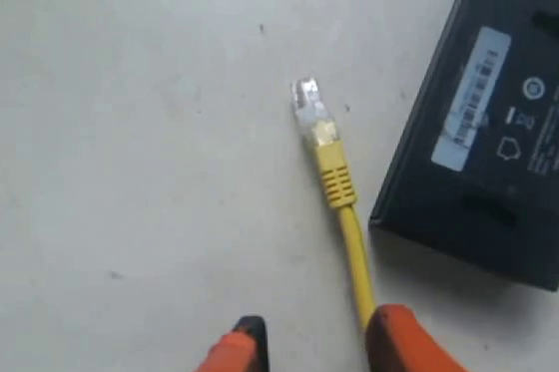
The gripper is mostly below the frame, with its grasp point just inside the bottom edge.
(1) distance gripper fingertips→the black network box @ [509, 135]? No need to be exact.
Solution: 8 centimetres in a straight line.
